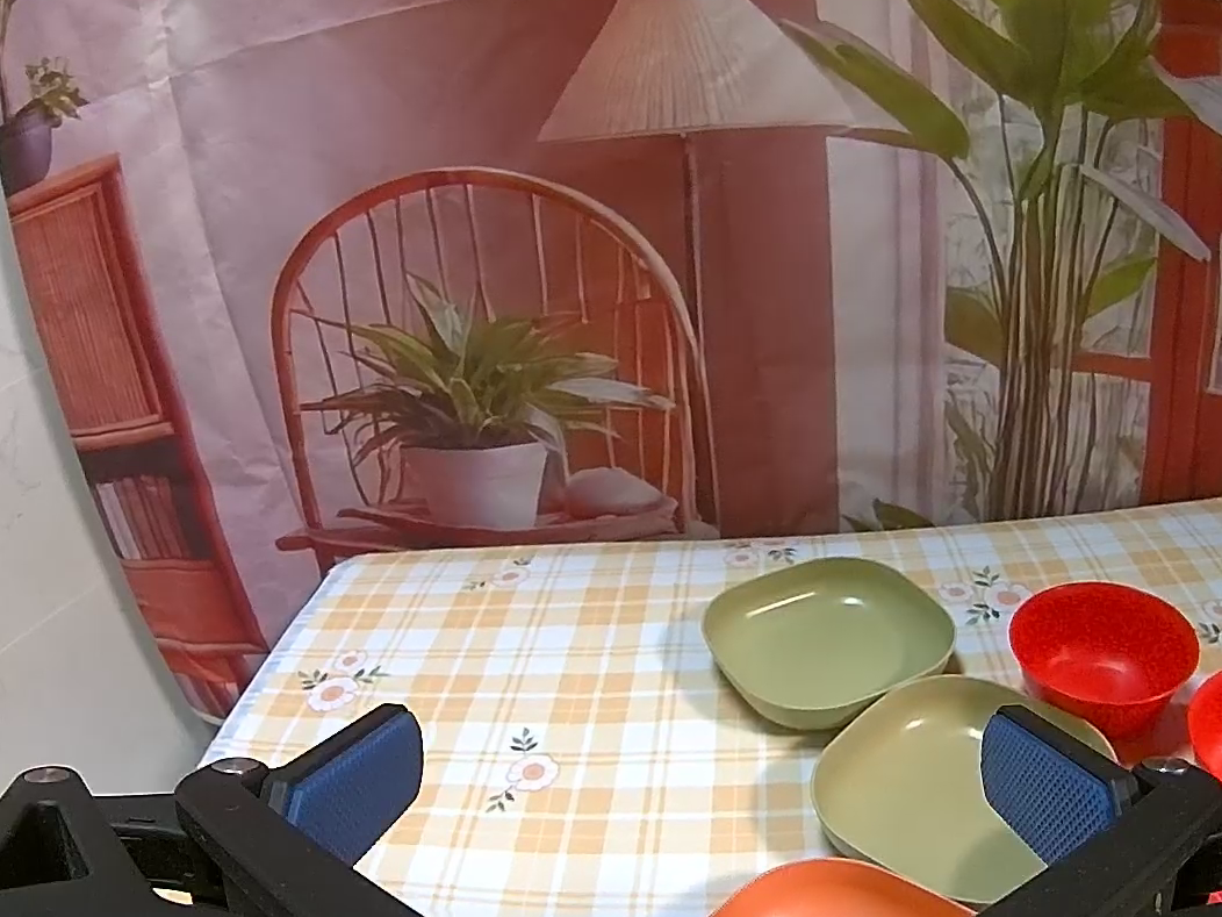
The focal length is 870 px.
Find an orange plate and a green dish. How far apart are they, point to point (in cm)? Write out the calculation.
Orange plate: at (828, 904), depth ≈ 38.5 cm
Green dish: at (821, 637), depth ≈ 59.1 cm
Gap in the image plane ≈ 10.5 cm
Depth gap = 59.1 − 38.5 = 20.6 cm
Total distance = √(gap in the image plane² + depth gap²) = √(10.5² + 20.6²) = 23.1 cm
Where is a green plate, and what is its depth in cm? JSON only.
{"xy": [899, 800], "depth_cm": 45.2}
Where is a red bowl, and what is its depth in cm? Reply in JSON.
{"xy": [1106, 653], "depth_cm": 51.6}
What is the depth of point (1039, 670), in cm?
50.7
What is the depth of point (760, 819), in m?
0.458
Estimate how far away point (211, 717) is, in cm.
103.4
